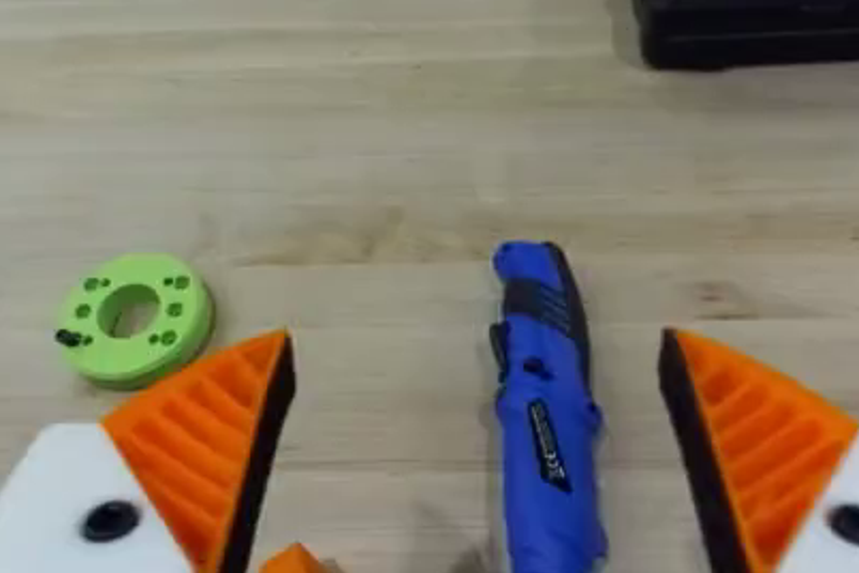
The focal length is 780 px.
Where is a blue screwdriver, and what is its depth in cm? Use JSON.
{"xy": [548, 409], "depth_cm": 40.1}
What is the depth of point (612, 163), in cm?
53.1
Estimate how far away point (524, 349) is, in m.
0.425
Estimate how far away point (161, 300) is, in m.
0.474
